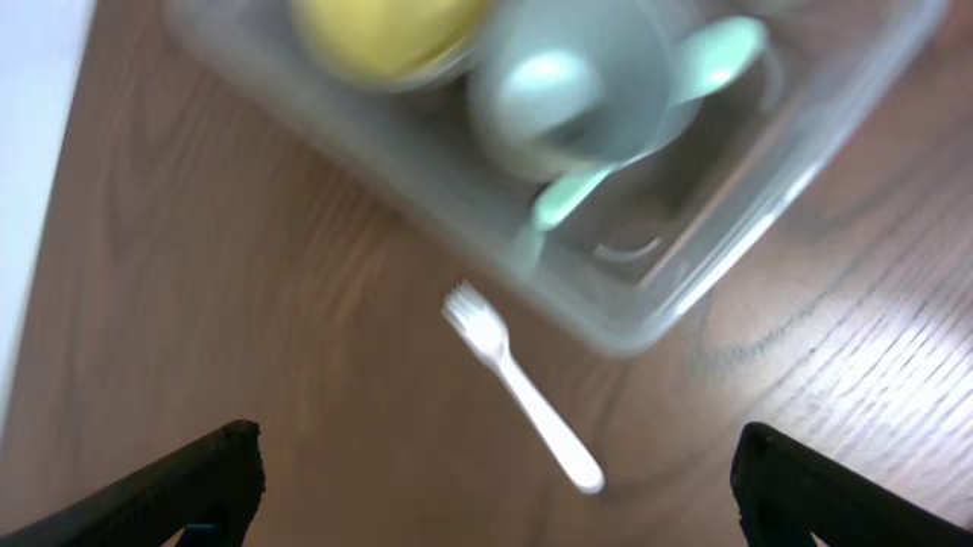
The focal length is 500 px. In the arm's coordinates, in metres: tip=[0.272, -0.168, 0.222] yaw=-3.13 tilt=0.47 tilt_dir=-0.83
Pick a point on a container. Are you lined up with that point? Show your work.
Container: pixel (674, 219)
Going straight down, the gripper lands at: (605, 290)
Gap right in the image ~ 0.040 m
Gap up in the image ~ 0.045 m
Image right, in the arm's axes = (cos(yaw), sin(yaw)) = (cos(-3.13), sin(-3.13)) = (-1.000, -0.012)
Image up, in the arm's axes = (-sin(yaw), cos(yaw)) = (0.012, -1.000)
Move = gap right * image right + gap up * image up = 0.040 * (-1.000, -0.012) + 0.045 * (0.012, -1.000) = (-0.039, -0.045) m
New position = tip + move = (0.272, -0.168) + (-0.039, -0.045) = (0.233, -0.213) m
Length of the move = sqrt((-0.039)**2 + (-0.045)**2) = 0.060 m
Lined up (within 0.02 m)? 0.060 >= 0.02, so no
